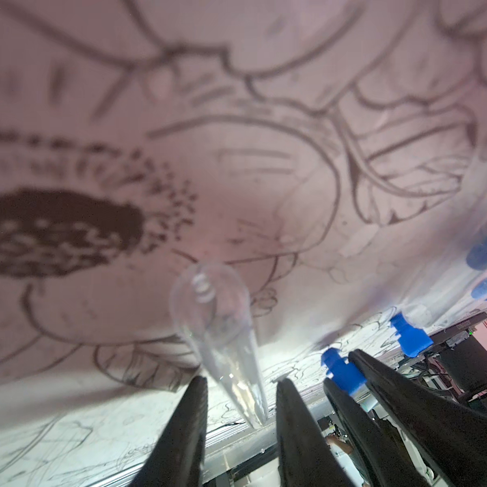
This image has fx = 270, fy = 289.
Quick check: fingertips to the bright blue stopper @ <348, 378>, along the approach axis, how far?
2.7 cm ahead.
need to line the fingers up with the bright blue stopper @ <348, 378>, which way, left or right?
Right!
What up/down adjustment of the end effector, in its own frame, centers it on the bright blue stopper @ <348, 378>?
Move the gripper 2.8 cm down.
